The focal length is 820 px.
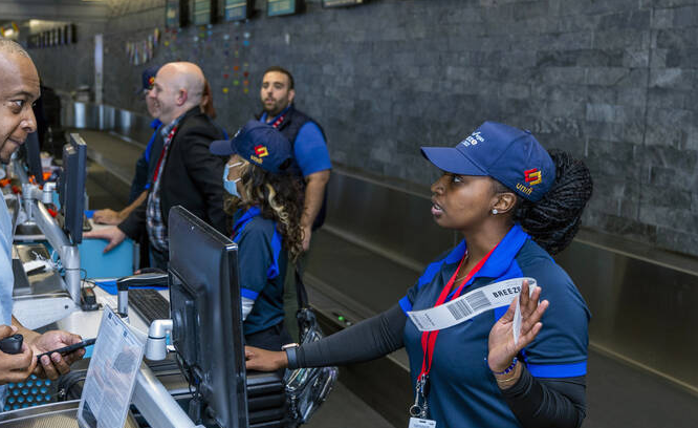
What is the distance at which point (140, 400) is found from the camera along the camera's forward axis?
1.36 metres

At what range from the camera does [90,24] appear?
19.3 m

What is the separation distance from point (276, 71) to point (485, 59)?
155 centimetres

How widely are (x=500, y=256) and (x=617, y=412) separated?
2.13 metres

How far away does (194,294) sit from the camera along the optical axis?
150 cm

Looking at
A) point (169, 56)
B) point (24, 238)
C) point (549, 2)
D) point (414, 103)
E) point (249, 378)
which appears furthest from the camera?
point (169, 56)

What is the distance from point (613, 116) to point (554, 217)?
3.13 m

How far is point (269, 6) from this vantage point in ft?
30.2

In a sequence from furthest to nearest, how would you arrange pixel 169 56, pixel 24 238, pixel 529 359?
1. pixel 169 56
2. pixel 24 238
3. pixel 529 359

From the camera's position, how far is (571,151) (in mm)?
5112

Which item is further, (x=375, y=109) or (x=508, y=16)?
(x=375, y=109)

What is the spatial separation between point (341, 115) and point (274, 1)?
198cm

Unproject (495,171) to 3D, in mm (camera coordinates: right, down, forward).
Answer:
(317, -94, 1864)

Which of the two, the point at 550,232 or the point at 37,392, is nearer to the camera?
the point at 550,232

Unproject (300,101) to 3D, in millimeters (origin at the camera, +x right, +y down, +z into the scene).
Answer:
(-528, -1204, 8775)

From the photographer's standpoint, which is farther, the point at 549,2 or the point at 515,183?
the point at 549,2

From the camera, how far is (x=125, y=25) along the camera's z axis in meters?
16.5

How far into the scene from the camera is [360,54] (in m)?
7.58

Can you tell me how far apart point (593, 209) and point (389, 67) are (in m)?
2.67

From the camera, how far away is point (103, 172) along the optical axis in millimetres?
11882

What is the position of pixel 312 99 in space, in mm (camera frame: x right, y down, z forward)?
(-381, -1186, 8503)

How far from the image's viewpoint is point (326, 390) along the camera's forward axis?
244 centimetres

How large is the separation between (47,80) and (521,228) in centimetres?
2886
